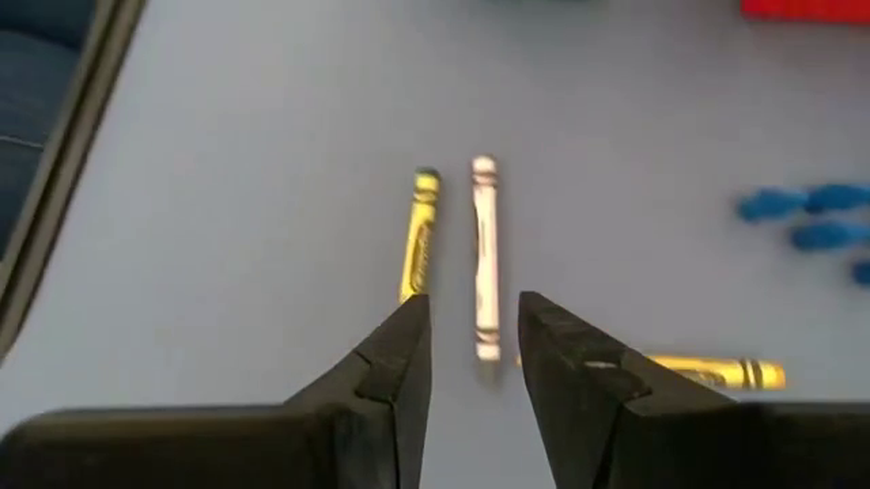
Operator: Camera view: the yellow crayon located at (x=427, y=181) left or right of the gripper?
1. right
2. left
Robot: 2. left
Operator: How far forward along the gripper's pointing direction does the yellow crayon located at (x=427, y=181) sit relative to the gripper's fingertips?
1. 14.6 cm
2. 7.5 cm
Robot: 2. 7.5 cm
